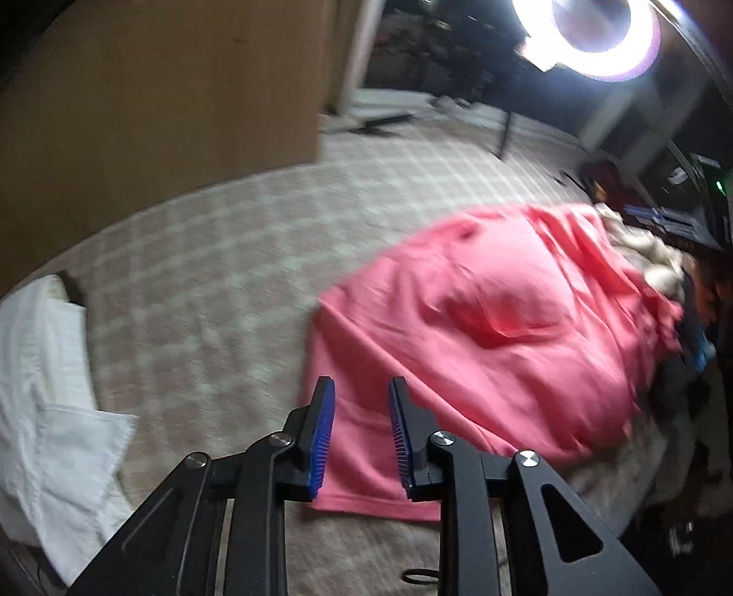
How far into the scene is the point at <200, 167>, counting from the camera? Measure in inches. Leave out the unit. 8.1
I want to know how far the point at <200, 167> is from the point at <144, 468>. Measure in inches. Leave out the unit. 10.0
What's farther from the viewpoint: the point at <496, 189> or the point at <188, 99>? point at <496, 189>
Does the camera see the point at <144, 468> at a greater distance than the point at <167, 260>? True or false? false
